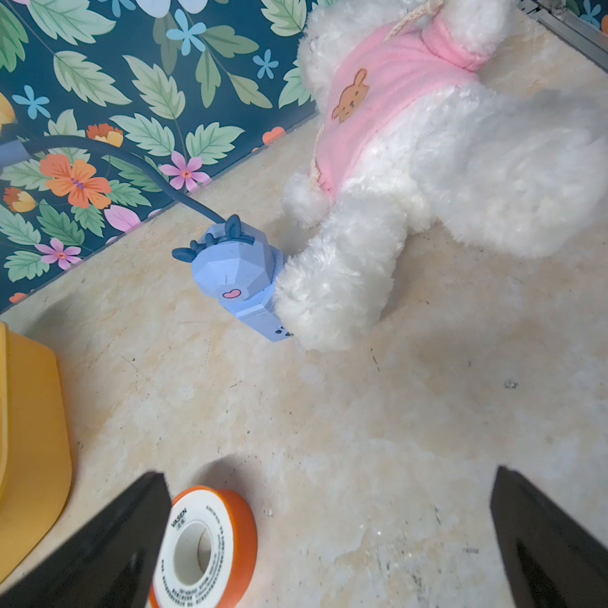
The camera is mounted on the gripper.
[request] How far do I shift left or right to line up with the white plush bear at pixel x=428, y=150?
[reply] right: 6.0 centimeters
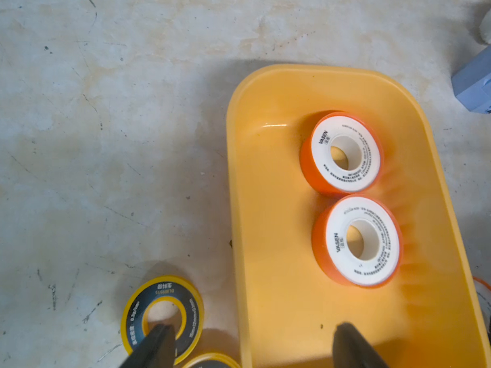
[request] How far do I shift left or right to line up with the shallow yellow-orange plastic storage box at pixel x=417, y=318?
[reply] right: 12.5 centimeters
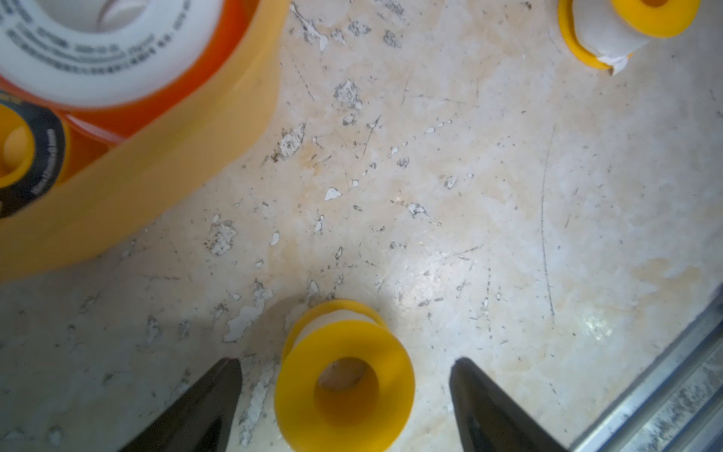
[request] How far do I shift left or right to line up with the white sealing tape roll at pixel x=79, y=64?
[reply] left: 7.0 centimeters
